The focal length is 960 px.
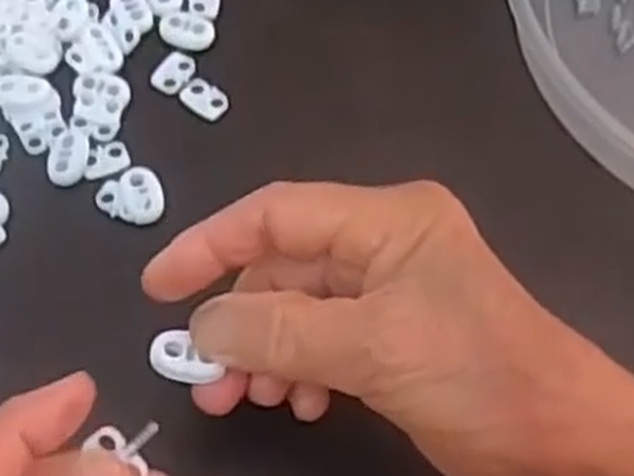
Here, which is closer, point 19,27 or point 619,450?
point 619,450

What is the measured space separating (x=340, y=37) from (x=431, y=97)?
0.05m

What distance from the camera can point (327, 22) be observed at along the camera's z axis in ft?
1.36

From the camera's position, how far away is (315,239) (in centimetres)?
27.4

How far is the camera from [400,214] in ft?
0.88

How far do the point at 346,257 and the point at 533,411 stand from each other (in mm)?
65

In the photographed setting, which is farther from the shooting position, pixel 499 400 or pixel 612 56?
pixel 612 56

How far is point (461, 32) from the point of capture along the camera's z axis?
1.370ft

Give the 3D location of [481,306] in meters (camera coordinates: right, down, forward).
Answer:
(0.042, 0.018, 0.254)

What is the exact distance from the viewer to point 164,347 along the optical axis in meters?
0.28

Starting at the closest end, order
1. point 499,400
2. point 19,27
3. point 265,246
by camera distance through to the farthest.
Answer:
1. point 499,400
2. point 265,246
3. point 19,27

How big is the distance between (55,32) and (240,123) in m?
0.08

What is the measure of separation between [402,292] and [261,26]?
182 mm

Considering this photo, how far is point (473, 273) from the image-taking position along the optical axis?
26.1 cm

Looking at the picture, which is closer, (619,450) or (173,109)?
(619,450)

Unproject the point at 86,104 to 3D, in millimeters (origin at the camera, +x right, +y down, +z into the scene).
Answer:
(-89, -51, 368)

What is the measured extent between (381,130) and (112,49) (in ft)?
0.37

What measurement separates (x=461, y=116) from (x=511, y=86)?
0.02 meters

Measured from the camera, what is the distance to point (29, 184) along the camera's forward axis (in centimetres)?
35.4

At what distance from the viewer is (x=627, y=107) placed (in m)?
0.40

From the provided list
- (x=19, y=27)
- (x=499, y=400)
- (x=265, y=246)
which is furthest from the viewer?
(x=19, y=27)

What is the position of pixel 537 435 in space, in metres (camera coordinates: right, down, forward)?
(0.055, 0.050, 0.246)

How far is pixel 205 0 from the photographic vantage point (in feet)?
1.33
